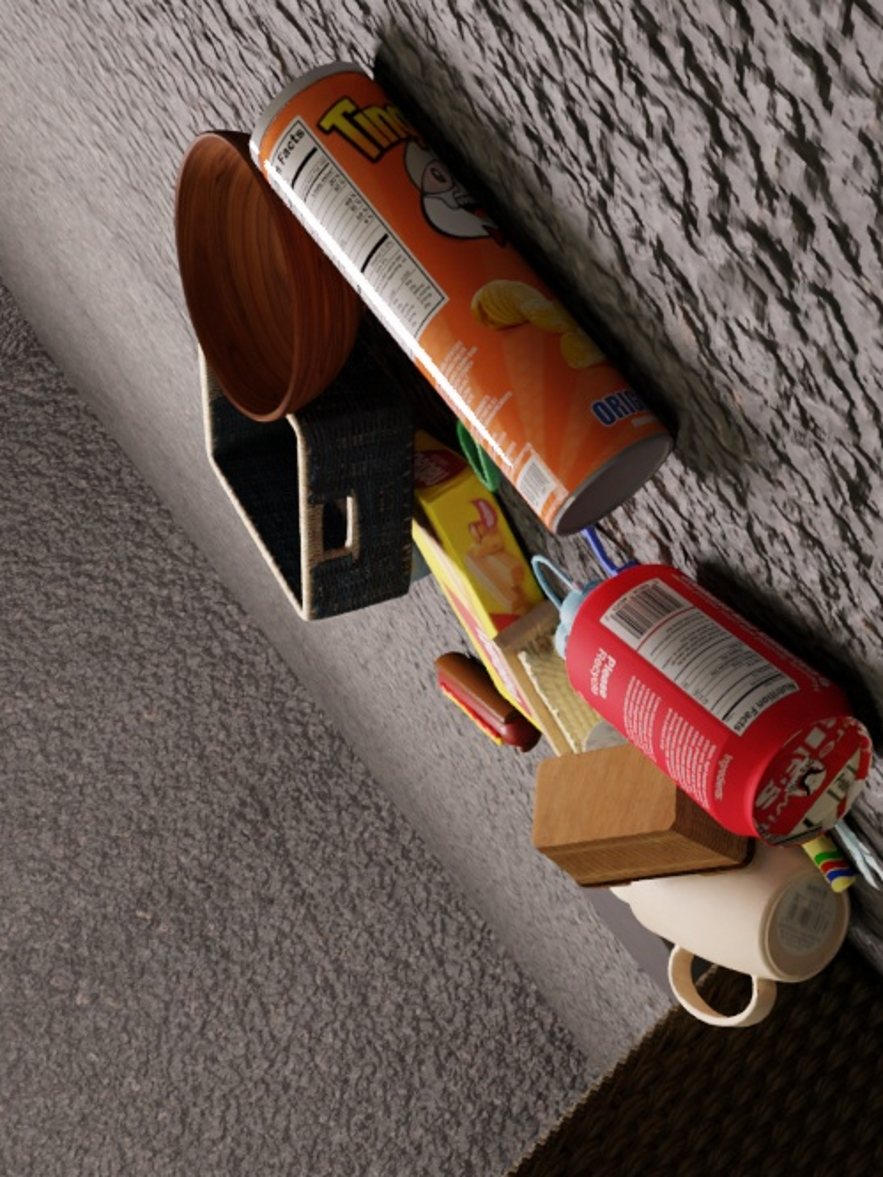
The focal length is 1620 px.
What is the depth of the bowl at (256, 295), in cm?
85.0
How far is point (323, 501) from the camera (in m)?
0.95
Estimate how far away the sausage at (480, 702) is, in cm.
132.2
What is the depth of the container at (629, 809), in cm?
83.8
